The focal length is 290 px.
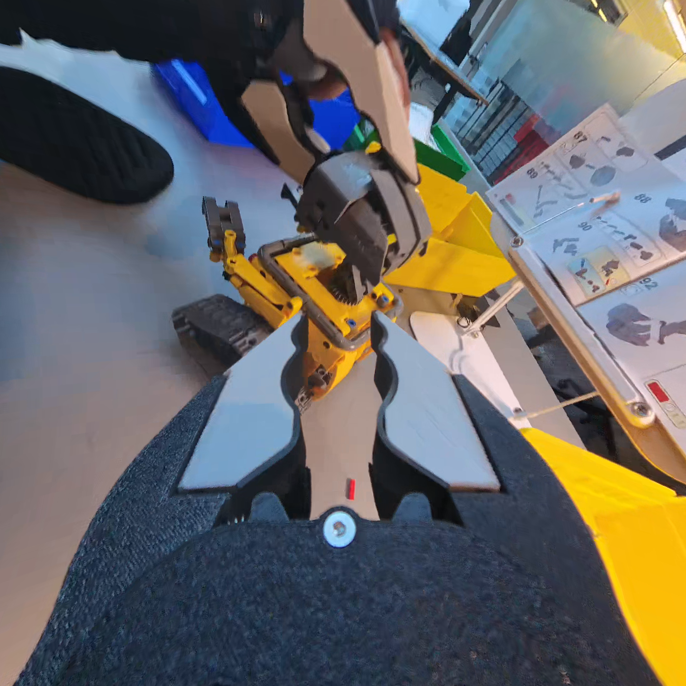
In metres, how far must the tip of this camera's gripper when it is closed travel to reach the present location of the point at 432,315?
0.341

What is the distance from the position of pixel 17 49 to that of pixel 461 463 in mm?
601

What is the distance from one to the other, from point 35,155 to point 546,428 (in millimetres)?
691

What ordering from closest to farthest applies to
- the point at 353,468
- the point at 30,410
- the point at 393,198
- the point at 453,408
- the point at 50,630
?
the point at 50,630 < the point at 453,408 < the point at 393,198 < the point at 30,410 < the point at 353,468

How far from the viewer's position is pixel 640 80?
10.135 feet

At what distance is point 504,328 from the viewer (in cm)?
56.6

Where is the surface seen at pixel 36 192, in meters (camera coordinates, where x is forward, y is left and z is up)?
(0.255, 0.272, 0.134)

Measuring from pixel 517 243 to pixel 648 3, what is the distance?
225.77 inches

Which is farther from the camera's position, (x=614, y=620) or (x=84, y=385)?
(x=84, y=385)

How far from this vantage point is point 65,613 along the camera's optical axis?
4.5cm

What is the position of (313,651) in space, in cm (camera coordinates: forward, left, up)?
(3.9, 0.4, -4.2)

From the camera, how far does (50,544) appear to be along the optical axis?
157 millimetres

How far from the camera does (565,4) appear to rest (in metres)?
3.726

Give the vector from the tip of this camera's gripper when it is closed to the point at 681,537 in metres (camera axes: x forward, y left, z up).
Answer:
(0.172, -0.382, -0.234)

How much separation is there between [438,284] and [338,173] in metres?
0.382

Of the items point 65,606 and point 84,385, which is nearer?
point 65,606

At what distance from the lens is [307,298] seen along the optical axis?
18.6 cm

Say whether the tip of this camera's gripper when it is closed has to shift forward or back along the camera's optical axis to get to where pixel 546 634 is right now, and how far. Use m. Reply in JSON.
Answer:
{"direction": "back", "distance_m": 0.112}

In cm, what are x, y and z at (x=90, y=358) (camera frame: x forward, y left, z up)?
(21.1, 18.5, -1.2)

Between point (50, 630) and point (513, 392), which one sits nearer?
point (50, 630)

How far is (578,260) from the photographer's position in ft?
0.915

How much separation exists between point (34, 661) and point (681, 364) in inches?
14.56

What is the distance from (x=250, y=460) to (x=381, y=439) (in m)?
0.032

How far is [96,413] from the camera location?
19.6 cm

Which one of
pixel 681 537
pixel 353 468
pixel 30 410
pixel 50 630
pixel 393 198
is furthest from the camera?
pixel 681 537

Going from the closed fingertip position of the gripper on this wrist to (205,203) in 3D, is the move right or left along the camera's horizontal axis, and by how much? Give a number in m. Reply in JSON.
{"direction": "left", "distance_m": 0.098}

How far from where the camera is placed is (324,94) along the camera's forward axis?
0.203 meters
